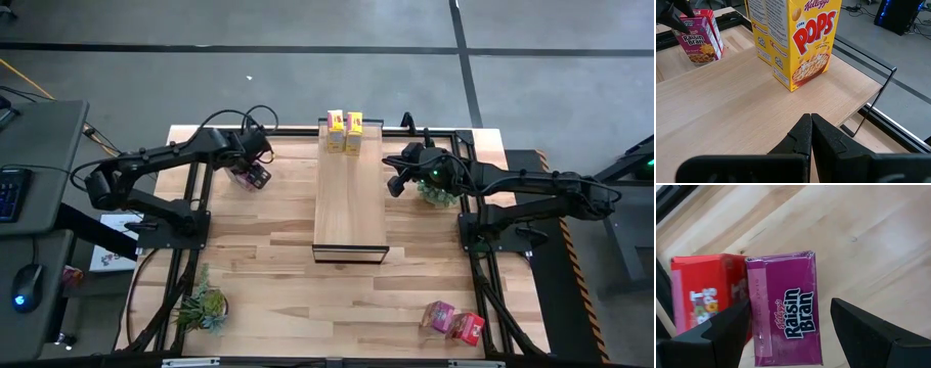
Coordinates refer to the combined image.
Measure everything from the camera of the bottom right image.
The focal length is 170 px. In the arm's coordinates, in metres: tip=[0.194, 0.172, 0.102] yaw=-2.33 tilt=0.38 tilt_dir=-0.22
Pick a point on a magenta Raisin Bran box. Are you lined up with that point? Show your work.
Magenta Raisin Bran box: at (787, 309)
Spot straight below the gripper: (793, 306)
Gap right in the image ≈ -0.004 m
Gap up in the image ≈ -0.002 m
Image right, in the arm's axes = (cos(yaw), sin(yaw)) = (cos(-2.33), sin(-2.33)) = (-0.688, -0.725)
Image up, in the arm's axes = (-sin(yaw), cos(yaw)) = (0.725, -0.688)
Move = gap right · image right + gap up · image up = -0.004 · (-0.688, -0.725) + (-0.002) · (0.725, -0.688) = (0.001, 0.004) m
New position = tip + move = (0.194, 0.172) + (0.001, 0.004) = (0.195, 0.176) m
Length of the move = √(0.001² + 0.004²) = 0.004 m
Lined up (within 0.02 m)? 0.004 < 0.02, so yes
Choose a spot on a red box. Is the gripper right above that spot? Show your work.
Red box: at (704, 299)
Spot straight below the gripper: (793, 306)
Gap right in the image ≈ -0.057 m
Gap up in the image ≈ 0.004 m
Image right, in the arm's axes = (cos(yaw), sin(yaw)) = (cos(-2.33), sin(-2.33)) = (-0.688, -0.725)
Image up, in the arm's axes = (-sin(yaw), cos(yaw)) = (0.725, -0.688)
Move = gap right · image right + gap up · image up = -0.057 · (-0.688, -0.725) + 0.004 · (0.725, -0.688) = (0.042, 0.039) m
New position = tip + move = (0.194, 0.172) + (0.042, 0.039) = (0.236, 0.211) m
Length of the move = √(0.042² + 0.039²) = 0.057 m
Lined up (within 0.02 m)? 0.057 ≥ 0.02, so no
